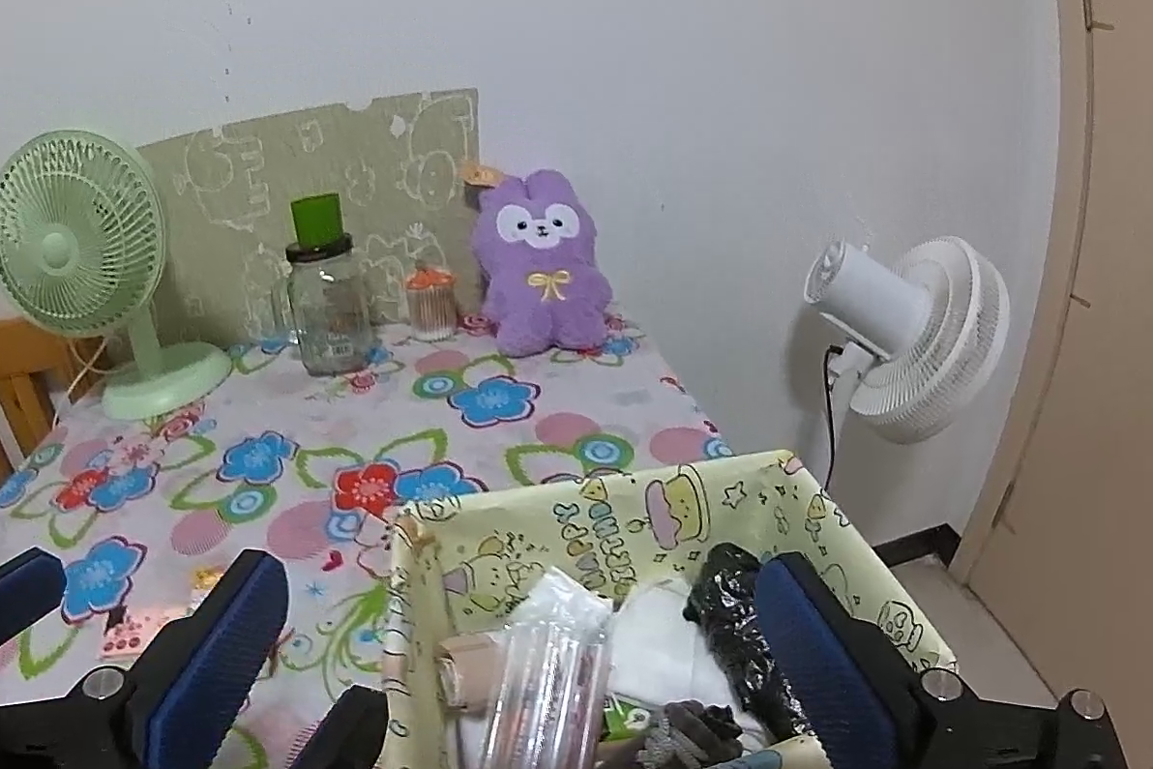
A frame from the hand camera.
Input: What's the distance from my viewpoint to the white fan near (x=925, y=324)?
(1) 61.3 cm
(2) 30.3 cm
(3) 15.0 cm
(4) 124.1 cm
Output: (1)
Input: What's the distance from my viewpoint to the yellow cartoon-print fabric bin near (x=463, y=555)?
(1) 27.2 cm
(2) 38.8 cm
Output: (1)
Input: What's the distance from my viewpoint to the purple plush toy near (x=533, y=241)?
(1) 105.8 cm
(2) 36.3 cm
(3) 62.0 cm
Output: (3)
